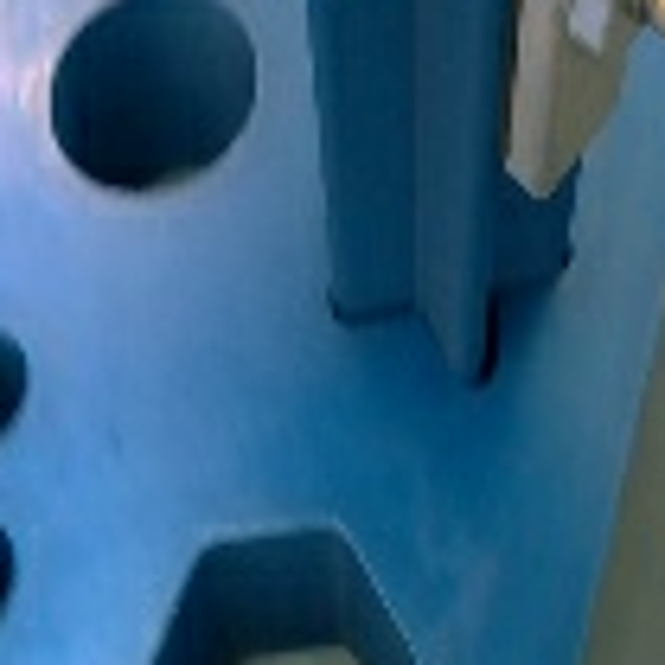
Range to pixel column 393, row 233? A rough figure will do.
approximately 17 cm
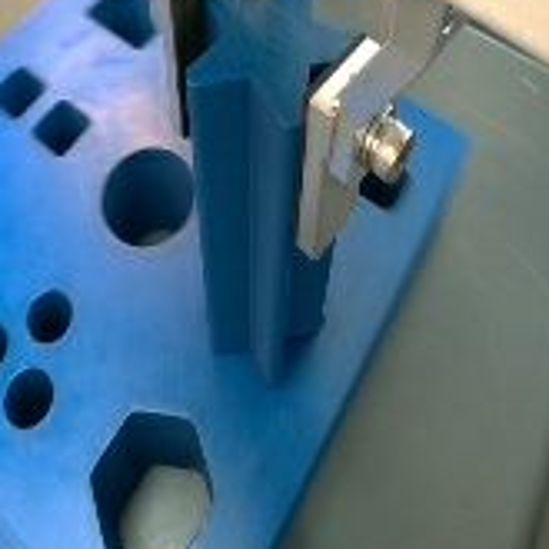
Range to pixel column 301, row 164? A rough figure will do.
approximately 12 cm
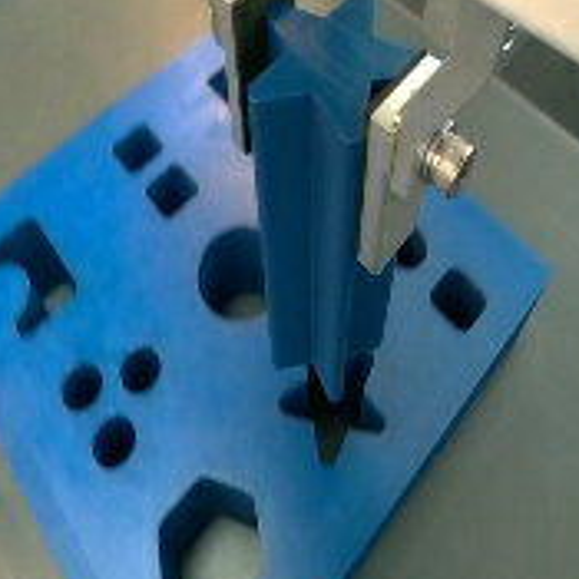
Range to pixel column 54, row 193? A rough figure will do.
approximately 28 cm
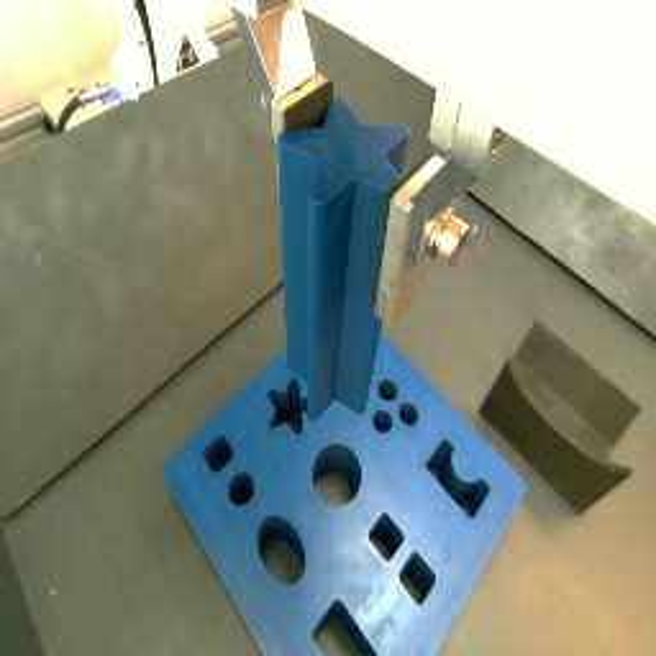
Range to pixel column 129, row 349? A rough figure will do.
approximately 42 cm
